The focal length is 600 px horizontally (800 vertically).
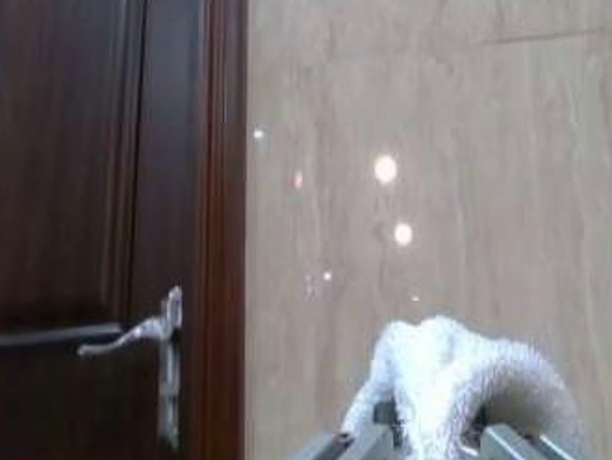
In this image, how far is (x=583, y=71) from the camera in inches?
25.86

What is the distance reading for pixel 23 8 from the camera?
972mm

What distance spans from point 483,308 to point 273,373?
0.763 feet

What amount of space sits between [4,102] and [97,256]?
0.242 metres

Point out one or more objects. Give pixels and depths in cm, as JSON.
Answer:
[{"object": "glossy wall tiles", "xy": [392, 167], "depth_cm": 68.4}]

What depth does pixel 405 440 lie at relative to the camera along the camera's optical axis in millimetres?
173

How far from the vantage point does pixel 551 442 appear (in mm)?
159

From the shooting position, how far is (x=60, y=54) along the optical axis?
94.0cm

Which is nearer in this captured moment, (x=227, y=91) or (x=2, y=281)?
(x=227, y=91)

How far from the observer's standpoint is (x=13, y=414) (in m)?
0.834

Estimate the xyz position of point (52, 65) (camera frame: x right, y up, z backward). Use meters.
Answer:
(-0.362, 0.180, -0.938)

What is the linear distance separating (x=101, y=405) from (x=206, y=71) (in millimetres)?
344

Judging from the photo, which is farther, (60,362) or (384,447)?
(60,362)

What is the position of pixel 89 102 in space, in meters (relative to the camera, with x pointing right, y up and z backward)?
(-0.301, 0.137, -0.910)

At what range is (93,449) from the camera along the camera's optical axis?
31.48 inches

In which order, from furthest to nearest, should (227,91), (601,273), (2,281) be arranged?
(2,281), (227,91), (601,273)

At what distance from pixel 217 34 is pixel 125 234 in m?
0.247

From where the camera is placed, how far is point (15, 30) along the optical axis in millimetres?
965
